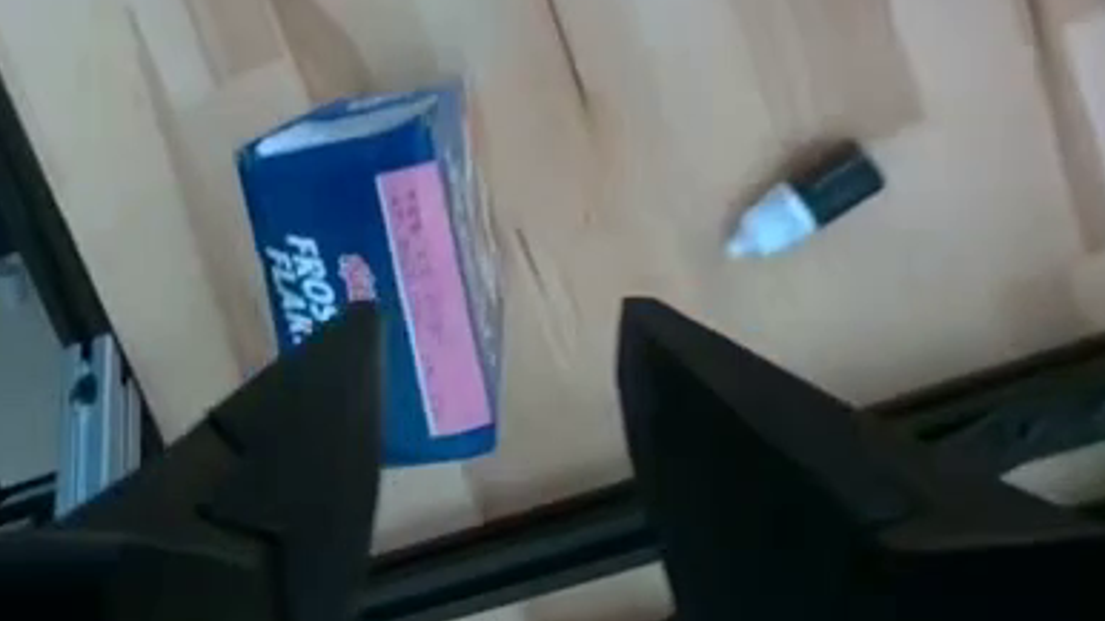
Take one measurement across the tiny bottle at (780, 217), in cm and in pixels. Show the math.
Real size: about 5.0 cm
Edges: (725, 251), (874, 160)
Apparent size = sqrt((874 - 725)^2 + (251 - 160)^2) = 175 px
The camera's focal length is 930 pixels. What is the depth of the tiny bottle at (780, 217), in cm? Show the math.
Distance = focal length * real size / apparent size = 930 * 5.0 / 175 = 26.6 cm
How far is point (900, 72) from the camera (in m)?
0.280
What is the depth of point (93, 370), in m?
0.328
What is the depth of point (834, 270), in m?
0.294
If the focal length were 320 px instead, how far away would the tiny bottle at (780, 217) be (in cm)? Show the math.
Distance = focal length * real size / apparent size = 320 * 5.0 / 175 = 9.1 cm
